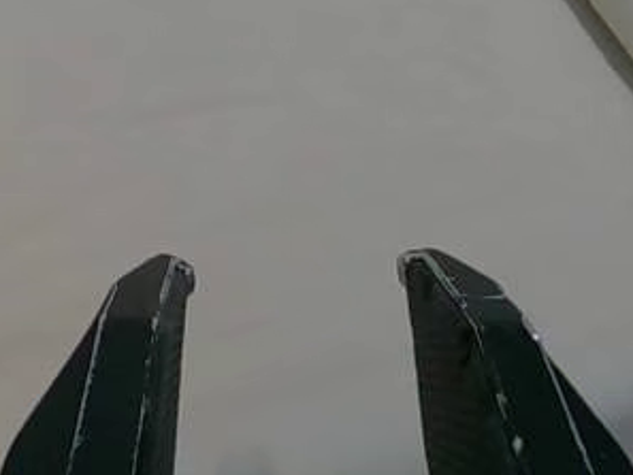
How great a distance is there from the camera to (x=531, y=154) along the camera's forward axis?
0.29 metres

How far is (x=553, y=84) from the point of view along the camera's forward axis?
304mm

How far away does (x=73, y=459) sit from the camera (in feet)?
0.24

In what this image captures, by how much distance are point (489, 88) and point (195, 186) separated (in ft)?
0.35

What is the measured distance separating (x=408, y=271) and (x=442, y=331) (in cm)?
2.4

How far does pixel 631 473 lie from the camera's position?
80mm

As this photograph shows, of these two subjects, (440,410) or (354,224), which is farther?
(354,224)

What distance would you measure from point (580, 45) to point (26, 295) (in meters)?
0.21

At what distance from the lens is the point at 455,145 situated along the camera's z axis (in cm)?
28.8

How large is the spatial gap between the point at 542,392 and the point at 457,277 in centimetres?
2.4

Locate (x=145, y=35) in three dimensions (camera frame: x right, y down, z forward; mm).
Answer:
(-62, -73, 308)

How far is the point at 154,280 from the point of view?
0.338ft

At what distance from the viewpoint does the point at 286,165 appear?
28.1 centimetres

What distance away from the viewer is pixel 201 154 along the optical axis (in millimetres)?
281

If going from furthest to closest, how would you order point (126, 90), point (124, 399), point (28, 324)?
point (126, 90)
point (28, 324)
point (124, 399)

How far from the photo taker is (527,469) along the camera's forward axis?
77mm

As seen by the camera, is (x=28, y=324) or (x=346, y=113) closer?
(x=28, y=324)

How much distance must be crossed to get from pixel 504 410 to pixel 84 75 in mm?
245

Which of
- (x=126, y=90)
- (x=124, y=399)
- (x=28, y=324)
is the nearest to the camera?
(x=124, y=399)

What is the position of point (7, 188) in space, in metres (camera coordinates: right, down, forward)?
(-0.098, -0.015, 0.268)

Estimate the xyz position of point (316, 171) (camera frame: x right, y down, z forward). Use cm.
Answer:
(-0.1, -2.1, 28.0)

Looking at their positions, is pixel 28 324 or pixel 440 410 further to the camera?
pixel 28 324

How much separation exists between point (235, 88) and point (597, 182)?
121 mm
